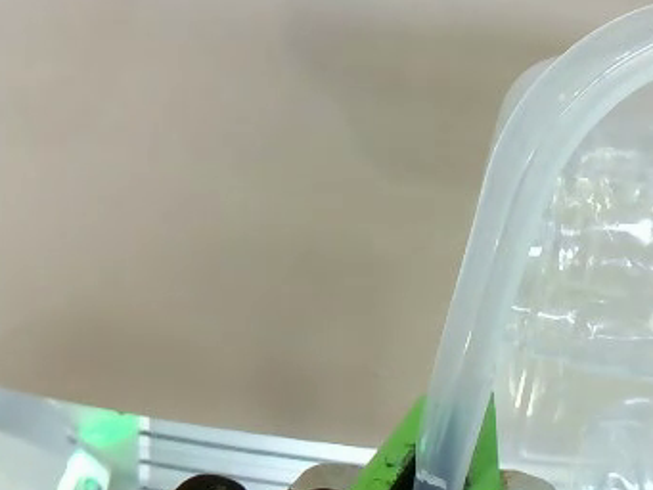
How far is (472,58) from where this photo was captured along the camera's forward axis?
1.069 ft

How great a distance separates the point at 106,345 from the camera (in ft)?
1.251

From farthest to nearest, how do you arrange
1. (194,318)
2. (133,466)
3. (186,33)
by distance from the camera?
(133,466) → (194,318) → (186,33)

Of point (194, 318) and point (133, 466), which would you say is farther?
point (133, 466)

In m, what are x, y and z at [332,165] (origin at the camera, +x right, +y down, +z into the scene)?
(0.003, -0.040, 0.345)

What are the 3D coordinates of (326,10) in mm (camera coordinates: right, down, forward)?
(-2, -113, 322)

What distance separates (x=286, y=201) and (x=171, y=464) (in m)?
0.323

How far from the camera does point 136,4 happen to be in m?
0.325

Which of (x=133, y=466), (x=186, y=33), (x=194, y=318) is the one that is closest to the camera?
(x=186, y=33)

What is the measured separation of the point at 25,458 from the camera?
1.627 ft

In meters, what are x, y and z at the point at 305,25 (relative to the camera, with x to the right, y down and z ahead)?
(-0.012, -0.106, 0.325)

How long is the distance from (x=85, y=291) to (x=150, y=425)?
22.2cm

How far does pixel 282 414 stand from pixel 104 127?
0.186m

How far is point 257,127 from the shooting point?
1.119 ft

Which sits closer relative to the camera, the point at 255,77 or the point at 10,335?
the point at 255,77

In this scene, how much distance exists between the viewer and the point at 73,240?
36.3 cm

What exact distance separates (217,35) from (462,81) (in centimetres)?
12.2

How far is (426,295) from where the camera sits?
36.4cm

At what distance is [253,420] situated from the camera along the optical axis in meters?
0.392

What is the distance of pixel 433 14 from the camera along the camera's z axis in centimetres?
32.1

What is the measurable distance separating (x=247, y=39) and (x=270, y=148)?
5.5 cm

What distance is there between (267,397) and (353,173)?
0.137 m

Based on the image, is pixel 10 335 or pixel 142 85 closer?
pixel 142 85
